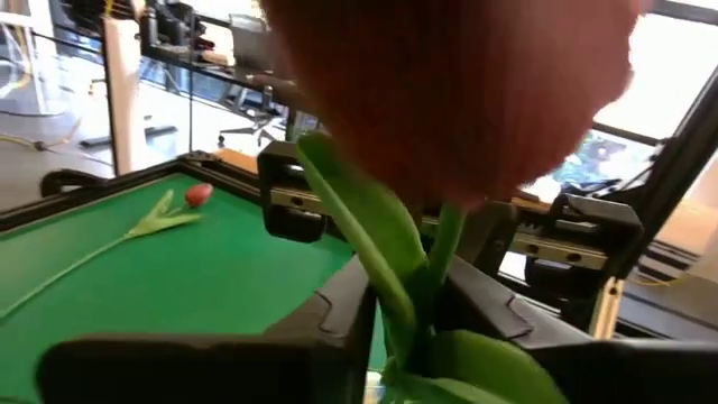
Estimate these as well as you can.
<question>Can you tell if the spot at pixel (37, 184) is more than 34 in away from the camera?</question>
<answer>yes</answer>
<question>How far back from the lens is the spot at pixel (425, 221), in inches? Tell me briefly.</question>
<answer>About 6.4 in from the camera.</answer>
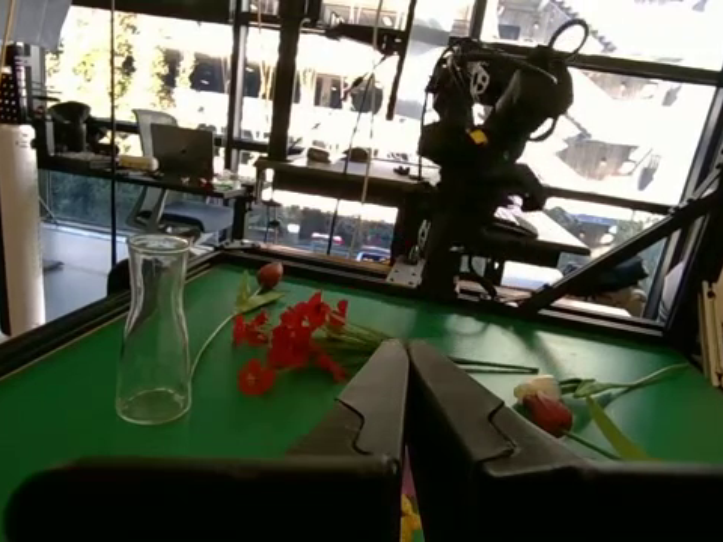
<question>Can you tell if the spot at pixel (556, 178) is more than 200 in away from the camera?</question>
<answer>no</answer>
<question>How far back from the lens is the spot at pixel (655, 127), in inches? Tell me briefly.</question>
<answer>About 127.4 in from the camera.</answer>
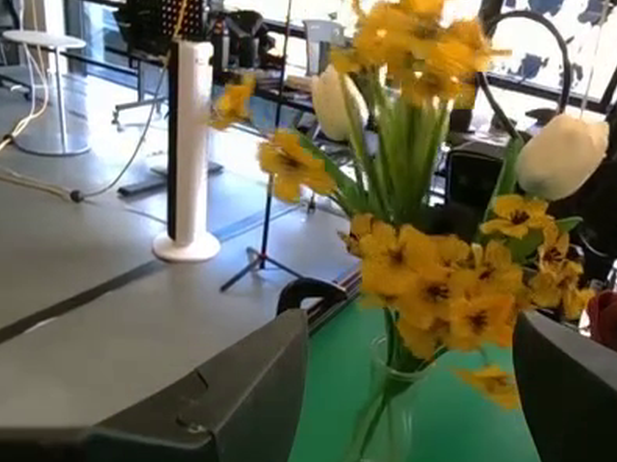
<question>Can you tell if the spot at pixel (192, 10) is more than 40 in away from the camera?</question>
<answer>yes</answer>
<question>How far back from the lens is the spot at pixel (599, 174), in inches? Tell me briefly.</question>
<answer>About 16.8 in from the camera.</answer>
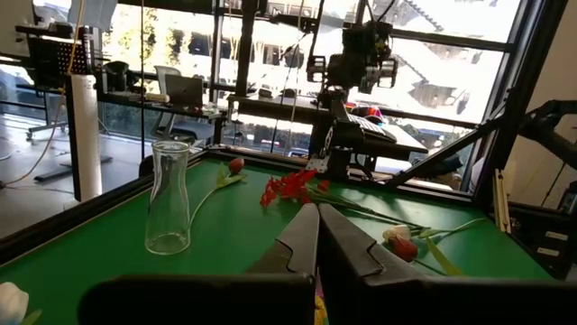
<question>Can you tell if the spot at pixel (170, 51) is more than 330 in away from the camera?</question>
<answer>no</answer>
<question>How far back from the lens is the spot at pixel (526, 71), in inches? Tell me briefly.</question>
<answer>About 25.3 in from the camera.</answer>
